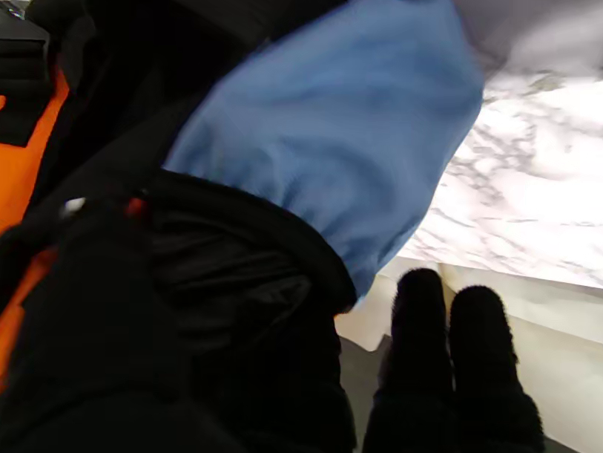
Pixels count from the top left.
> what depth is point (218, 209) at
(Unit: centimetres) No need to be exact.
Approx. 10 cm.
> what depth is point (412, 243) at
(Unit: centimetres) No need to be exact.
Approx. 47 cm.
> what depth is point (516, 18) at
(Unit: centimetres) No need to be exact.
Approx. 14 cm.
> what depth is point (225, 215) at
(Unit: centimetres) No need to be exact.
Approx. 10 cm.
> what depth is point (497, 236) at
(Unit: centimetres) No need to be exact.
Approx. 34 cm.
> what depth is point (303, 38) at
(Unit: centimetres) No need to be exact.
Approx. 11 cm.
